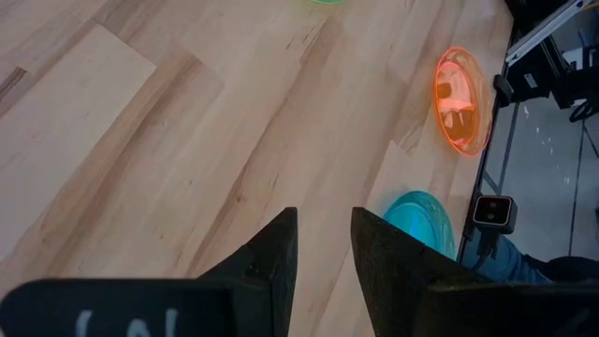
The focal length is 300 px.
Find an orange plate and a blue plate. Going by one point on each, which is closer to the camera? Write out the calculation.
Orange plate: pixel (462, 93), depth: about 45.5 cm
Blue plate: pixel (416, 214), depth: about 36.4 cm
Comparison: 36.4 < 45.5
Closer: blue plate
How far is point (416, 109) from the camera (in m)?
0.390
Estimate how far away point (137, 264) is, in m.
0.201
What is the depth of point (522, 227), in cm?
263.0
